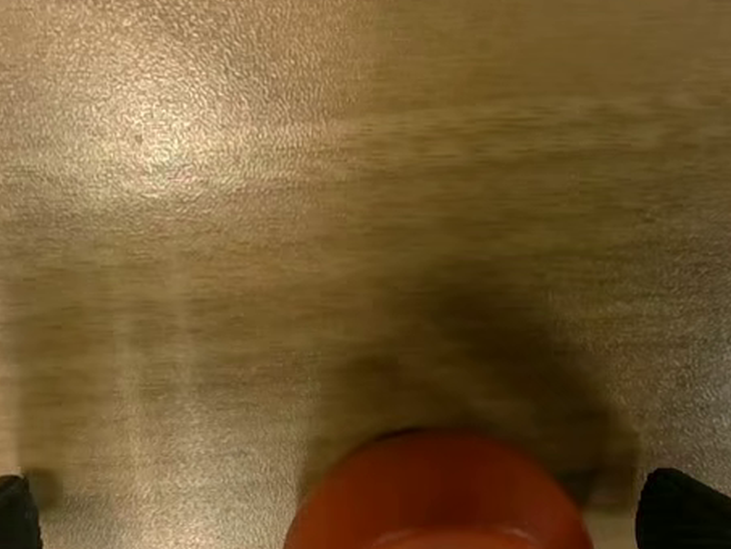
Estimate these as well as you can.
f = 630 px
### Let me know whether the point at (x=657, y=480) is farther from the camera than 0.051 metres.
Yep

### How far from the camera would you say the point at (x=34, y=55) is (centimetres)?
7.1 centimetres

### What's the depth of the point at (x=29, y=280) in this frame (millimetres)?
81 millimetres

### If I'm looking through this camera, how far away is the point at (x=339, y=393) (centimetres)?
9.0 centimetres

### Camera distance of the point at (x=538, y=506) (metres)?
0.081 metres

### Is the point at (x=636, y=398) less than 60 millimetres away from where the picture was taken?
Nope

